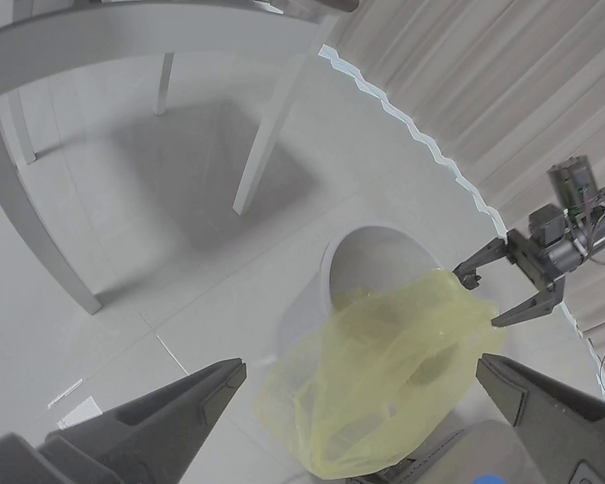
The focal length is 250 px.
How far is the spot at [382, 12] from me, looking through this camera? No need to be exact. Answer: 43 inches.
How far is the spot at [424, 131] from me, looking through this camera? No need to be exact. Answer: 50 inches.
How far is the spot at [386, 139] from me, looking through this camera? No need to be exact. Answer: 42 inches.
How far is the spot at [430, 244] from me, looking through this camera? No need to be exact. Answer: 31 inches.
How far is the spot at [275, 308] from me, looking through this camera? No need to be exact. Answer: 19 inches.
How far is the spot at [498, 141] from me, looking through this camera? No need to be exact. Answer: 39 inches.
